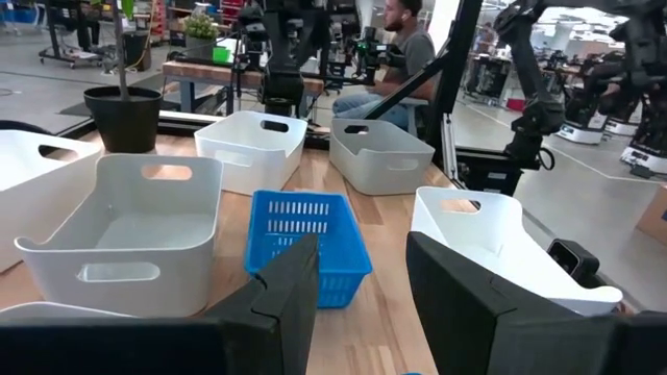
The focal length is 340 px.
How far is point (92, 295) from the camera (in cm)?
27.1
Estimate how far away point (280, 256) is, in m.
0.09
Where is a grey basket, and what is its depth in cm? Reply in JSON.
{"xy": [380, 157], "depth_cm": 54.8}
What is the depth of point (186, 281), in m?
0.28
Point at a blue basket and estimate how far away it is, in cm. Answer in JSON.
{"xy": [290, 214], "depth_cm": 42.6}
